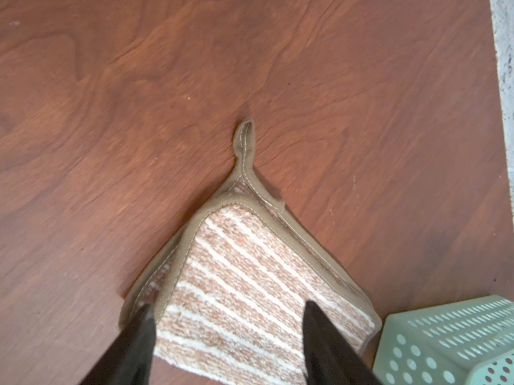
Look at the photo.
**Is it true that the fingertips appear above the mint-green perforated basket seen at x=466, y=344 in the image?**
yes

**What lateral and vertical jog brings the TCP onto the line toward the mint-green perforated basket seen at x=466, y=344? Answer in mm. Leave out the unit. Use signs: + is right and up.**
(238, -186)

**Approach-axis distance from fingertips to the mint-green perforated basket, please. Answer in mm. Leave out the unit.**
93

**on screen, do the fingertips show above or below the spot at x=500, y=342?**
above

